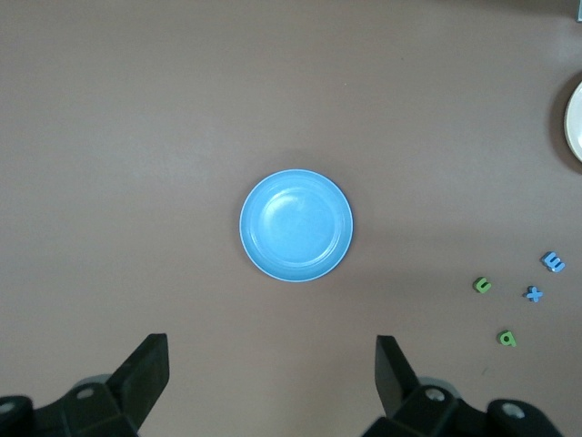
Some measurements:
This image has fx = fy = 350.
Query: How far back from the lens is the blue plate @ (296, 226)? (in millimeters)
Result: That's 645 mm.
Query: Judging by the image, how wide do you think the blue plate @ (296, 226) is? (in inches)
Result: I'd say 7.9 in.
